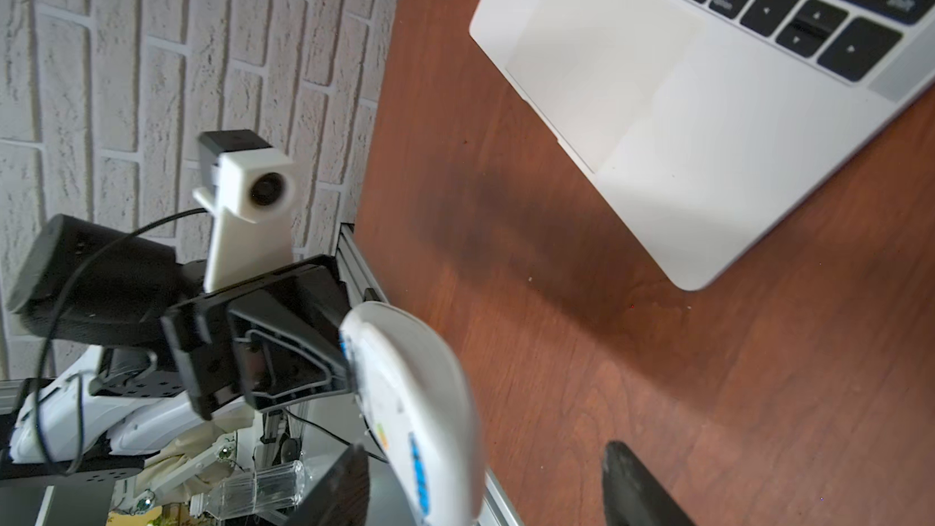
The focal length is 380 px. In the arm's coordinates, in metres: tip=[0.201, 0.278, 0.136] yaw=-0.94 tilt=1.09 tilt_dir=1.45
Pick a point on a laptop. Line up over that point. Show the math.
Laptop: pixel (712, 53)
Spot straight below the gripper: (725, 410)
Error right in the picture ≈ 0.016 m, ignoring height (the point only appears left of the landing spot because of the viewpoint)
Error up in the picture ≈ 0.149 m
Picture right, in the arm's axes = (cos(yaw), sin(yaw)) = (cos(-0.94), sin(-0.94)) = (0.590, -0.808)
Picture up, in the arm's axes = (-sin(yaw), cos(yaw)) = (0.808, 0.590)
Move = error right × picture right + error up × picture up = 0.016 × (0.590, -0.808) + 0.149 × (0.808, 0.590) = (0.130, 0.075) m
Goal = tip + move = (0.201, 0.278) + (0.130, 0.075) = (0.331, 0.353) m
Distance to move = √(0.130² + 0.075²) = 0.150 m
Lined up already (within 0.02 m)? 0.150 ≥ 0.02, so no
